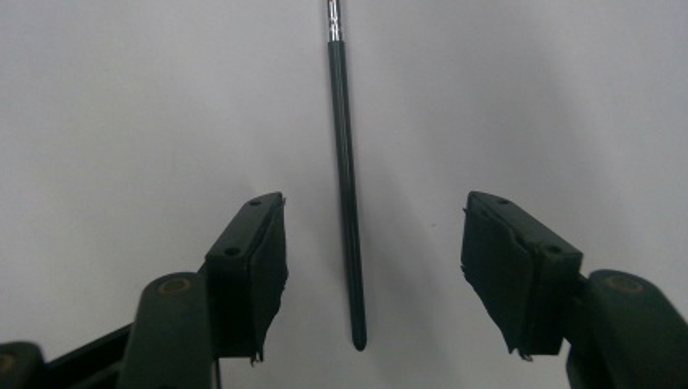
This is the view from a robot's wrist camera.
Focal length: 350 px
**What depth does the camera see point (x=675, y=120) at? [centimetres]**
13.9 centimeters

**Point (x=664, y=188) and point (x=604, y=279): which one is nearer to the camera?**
Point (x=604, y=279)

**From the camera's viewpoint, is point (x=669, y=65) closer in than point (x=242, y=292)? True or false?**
False

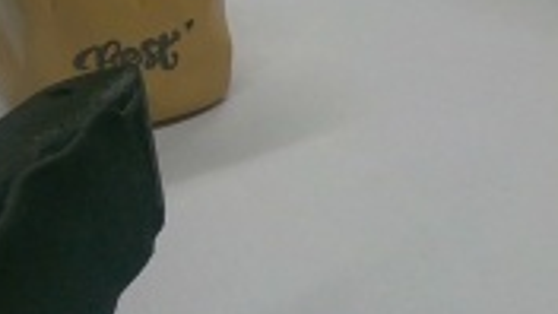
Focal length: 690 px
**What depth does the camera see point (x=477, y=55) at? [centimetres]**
30.8 centimeters

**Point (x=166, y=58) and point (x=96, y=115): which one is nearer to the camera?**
Point (x=96, y=115)

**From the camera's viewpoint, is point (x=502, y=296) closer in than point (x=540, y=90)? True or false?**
True

